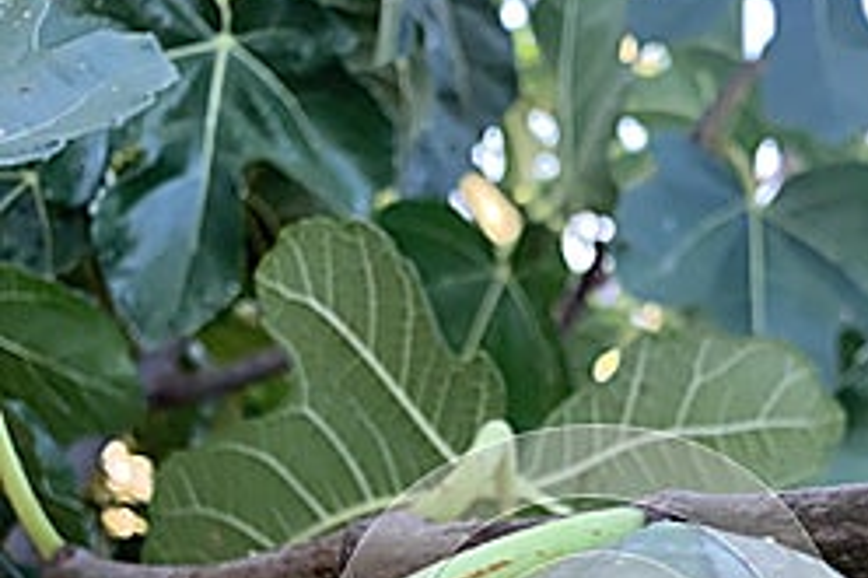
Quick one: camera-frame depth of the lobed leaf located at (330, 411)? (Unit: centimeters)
37.8 cm.
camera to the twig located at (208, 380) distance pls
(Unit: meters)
Around 0.439 m.
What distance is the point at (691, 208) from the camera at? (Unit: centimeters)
I'd say 45.8 cm.
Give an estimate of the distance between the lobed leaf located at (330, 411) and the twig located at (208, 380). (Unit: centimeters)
I get 6.6 cm.
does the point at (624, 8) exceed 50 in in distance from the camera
Nope
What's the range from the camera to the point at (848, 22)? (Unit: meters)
The depth is 0.452 m.
